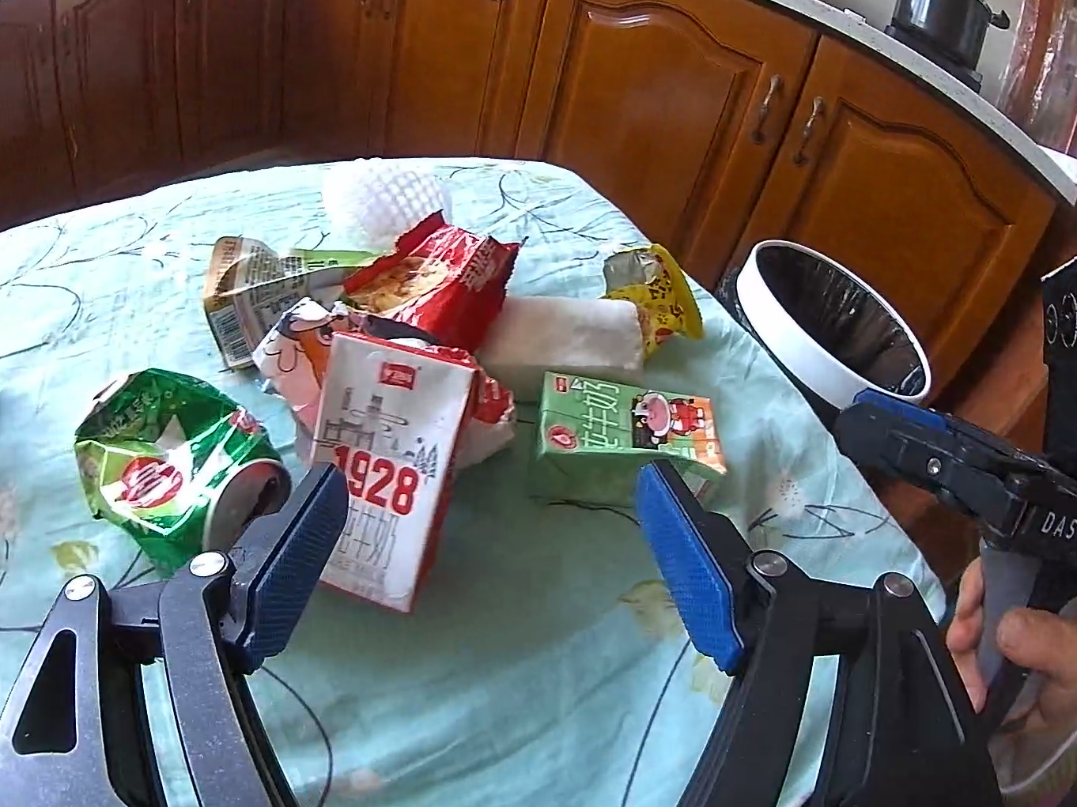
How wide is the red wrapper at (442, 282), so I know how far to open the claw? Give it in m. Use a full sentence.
For the red wrapper at (442, 282), the width is 0.060 m.
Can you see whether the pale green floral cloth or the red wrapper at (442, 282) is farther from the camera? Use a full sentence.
Of the pale green floral cloth and the red wrapper at (442, 282), the one farther from the camera is the red wrapper.
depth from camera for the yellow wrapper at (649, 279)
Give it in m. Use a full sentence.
From the lens, the yellow wrapper at (649, 279) is about 0.254 m away.
